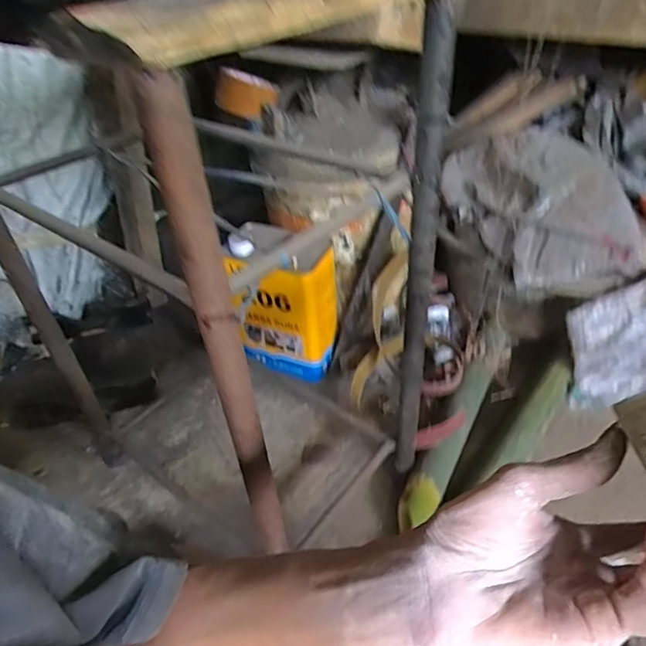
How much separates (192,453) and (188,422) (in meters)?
0.071

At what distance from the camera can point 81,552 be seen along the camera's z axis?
29.6 cm

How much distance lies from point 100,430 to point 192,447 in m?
0.146

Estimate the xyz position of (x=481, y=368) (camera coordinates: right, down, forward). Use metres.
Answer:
(0.269, 0.077, 0.872)

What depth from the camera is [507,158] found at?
799mm

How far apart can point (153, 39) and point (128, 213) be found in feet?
2.972

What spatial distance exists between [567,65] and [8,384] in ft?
3.895

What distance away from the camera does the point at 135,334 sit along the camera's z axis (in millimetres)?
1062

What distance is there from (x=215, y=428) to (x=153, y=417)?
0.363ft

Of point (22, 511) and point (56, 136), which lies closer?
point (22, 511)

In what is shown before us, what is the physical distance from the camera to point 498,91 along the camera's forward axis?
38.88 inches

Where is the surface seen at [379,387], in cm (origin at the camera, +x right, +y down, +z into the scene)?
(9.9, 11.2, 89.7)

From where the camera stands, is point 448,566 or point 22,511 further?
point 22,511

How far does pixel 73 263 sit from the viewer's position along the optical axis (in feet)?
3.380

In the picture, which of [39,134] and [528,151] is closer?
[528,151]

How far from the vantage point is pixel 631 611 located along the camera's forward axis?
21.3 cm

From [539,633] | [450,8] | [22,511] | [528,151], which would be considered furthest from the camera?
[528,151]

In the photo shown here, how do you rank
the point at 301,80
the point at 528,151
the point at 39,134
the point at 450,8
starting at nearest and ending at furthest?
the point at 450,8, the point at 301,80, the point at 528,151, the point at 39,134

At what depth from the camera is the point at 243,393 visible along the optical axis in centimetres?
36.1

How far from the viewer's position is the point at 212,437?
0.849 m

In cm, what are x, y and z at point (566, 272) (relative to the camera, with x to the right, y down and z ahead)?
(36.3, -7.5, 76.7)

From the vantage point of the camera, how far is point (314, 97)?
79.8 cm

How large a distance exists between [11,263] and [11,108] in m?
0.553
